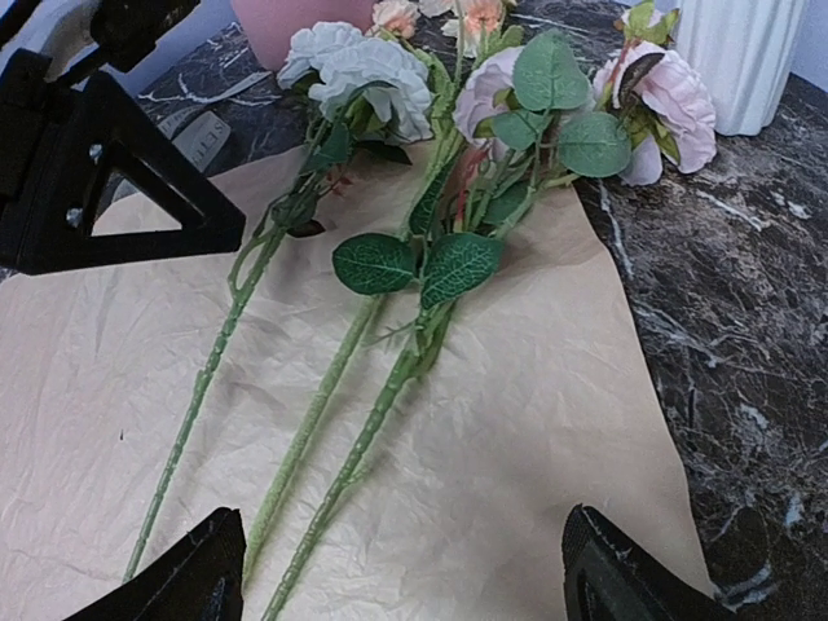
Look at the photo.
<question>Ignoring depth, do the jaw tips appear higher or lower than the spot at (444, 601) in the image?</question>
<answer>In the image, the jaw tips appear higher than the spot at (444, 601).</answer>
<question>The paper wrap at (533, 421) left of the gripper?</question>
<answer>No</answer>
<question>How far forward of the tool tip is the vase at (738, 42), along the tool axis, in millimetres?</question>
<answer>Moving straight along its axis, the tool tip reaches the level of the vase at (738, 42) after 142 mm.</answer>
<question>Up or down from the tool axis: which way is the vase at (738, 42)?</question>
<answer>To aim directly at the vase at (738, 42), the end effector must shift, in its own frame, up.</answer>
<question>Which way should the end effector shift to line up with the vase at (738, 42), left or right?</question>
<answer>Horizontally, the vase at (738, 42) is offset from the gripper to the right.</answer>
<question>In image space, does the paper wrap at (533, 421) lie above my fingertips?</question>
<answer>Yes.</answer>
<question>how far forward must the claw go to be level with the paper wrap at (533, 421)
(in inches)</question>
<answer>The gripper's remaining advance to be level with the paper wrap at (533, 421) is 2.8 in.</answer>
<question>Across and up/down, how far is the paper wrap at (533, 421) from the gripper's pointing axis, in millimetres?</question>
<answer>The sideways and vertical offset from the gripper's axis to the paper wrap at (533, 421) is 52 mm to the right and 25 mm down.</answer>
